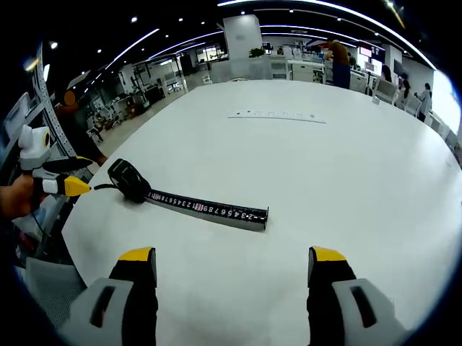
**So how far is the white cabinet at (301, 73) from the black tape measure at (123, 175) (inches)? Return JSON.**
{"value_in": 126.6}

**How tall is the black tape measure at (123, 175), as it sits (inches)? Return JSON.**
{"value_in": 3.2}

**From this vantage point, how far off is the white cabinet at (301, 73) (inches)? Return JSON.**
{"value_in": 87.7}

